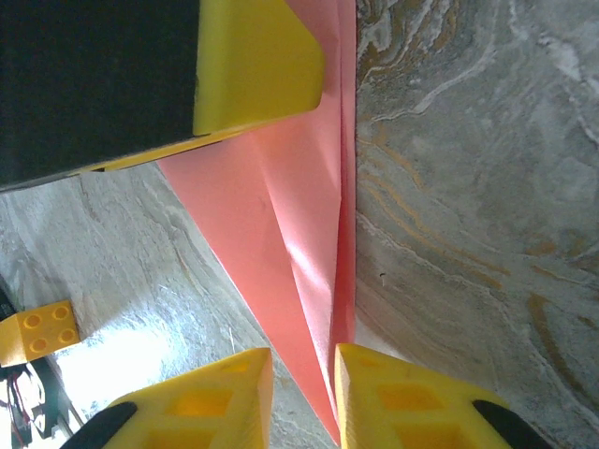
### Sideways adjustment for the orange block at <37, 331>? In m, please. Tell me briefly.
Something like 0.172 m left.

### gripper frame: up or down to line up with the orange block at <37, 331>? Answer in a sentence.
Move the gripper down.

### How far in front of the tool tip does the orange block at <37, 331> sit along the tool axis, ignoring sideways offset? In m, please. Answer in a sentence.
It's 0.115 m.

